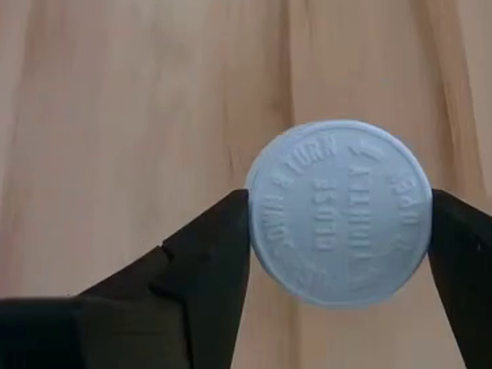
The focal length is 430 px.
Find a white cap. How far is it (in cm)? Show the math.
Pixel: (336, 181)
Opposite edges: (338, 120), (338, 306)
Span in pixels = 306 - 120 = 186 px
Actual span: about 4.0 cm
Depth = focal length * actual span / span in pixels = 430 * 4.0 / 186 = 9.2 cm
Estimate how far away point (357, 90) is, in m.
0.22
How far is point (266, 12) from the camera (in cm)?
23.3
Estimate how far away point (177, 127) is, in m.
0.21
